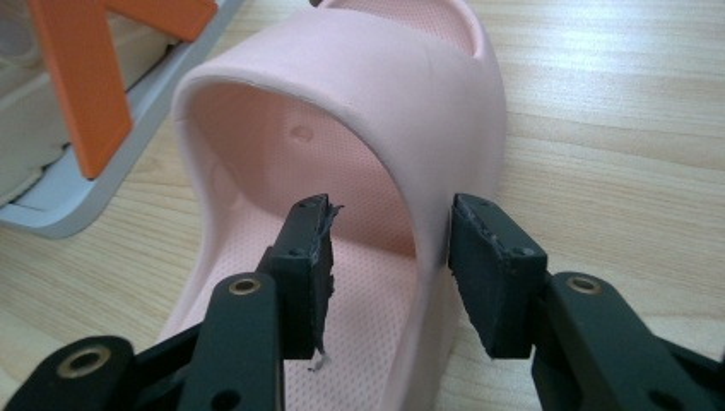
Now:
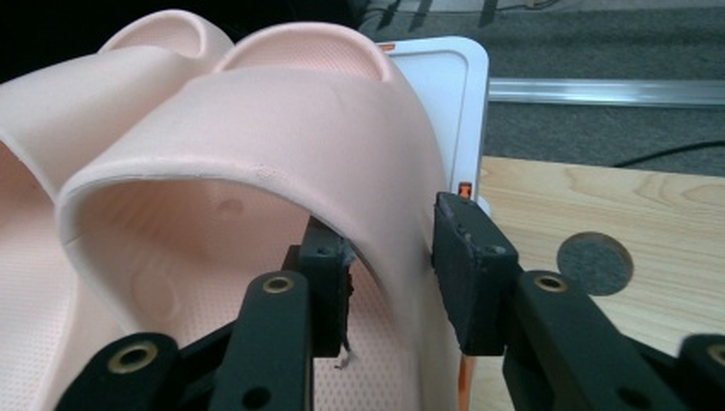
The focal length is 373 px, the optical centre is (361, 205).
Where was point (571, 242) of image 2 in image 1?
out of view
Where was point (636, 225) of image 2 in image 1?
out of view
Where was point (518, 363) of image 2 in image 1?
on the gripper
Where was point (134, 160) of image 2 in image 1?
moved
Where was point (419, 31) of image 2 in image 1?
out of view
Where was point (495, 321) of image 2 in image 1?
on the gripper
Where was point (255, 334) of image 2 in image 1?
on the gripper
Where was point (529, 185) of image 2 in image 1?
out of view
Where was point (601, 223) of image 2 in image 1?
out of view
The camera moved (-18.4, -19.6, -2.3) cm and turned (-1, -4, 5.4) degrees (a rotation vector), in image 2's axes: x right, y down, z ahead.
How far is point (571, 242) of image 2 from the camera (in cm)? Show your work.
In image 1: out of view, so can't triangulate
Depth by eye ≈ 29.3 cm
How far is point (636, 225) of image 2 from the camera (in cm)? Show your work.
In image 1: out of view, so can't triangulate
Depth by eye ≈ 28.0 cm
